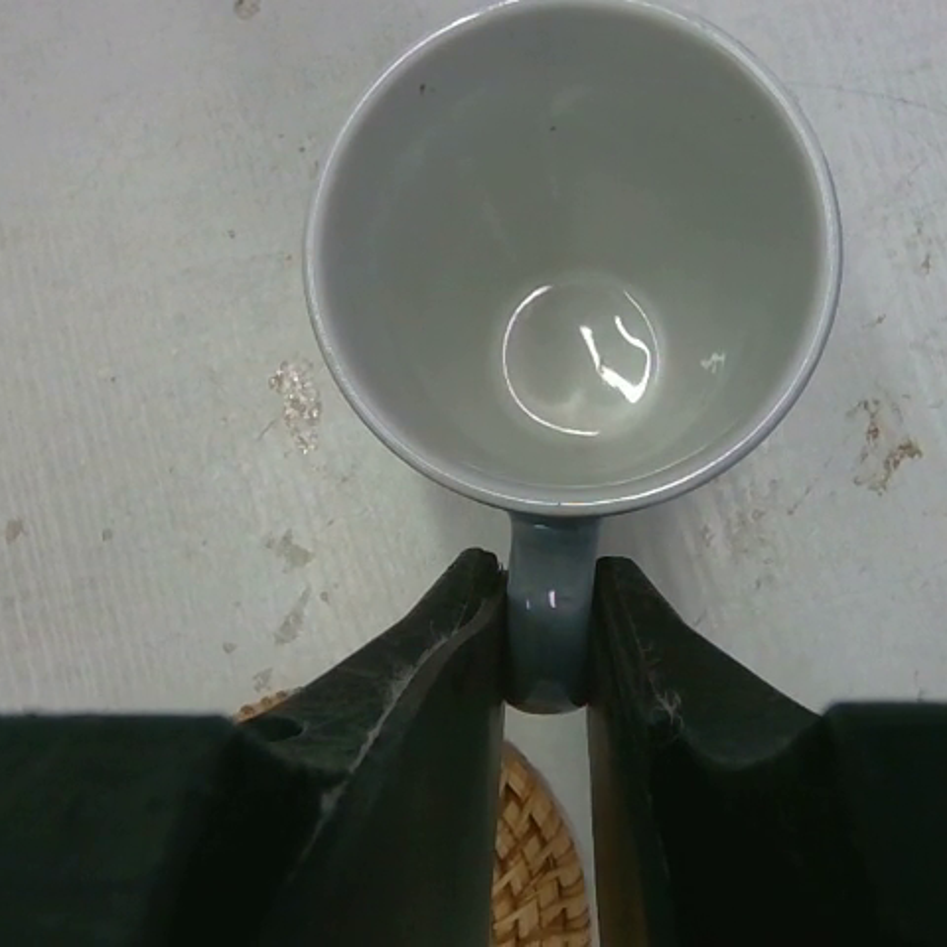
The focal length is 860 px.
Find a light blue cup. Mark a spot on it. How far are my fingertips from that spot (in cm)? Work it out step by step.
Where the fingertips would meet: pixel (544, 577), depth ≈ 14.9 cm
Light blue cup: pixel (577, 227), depth ≈ 14.4 cm
Forward = object depth - fingertip depth = 14.4 - 14.9 = -0.5 cm
Right of the fingertips ≈ 0.6 cm
Down from the fingertips ≈ -5.9 cm
Distance = sqrt(forward^2 + right^2 + down^2) = sqrt((-0.5)^2 + 0.6^2 + (-5.9)^2) = 6.0 cm
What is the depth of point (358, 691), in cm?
8.5
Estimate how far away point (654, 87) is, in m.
0.12
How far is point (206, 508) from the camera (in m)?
0.20
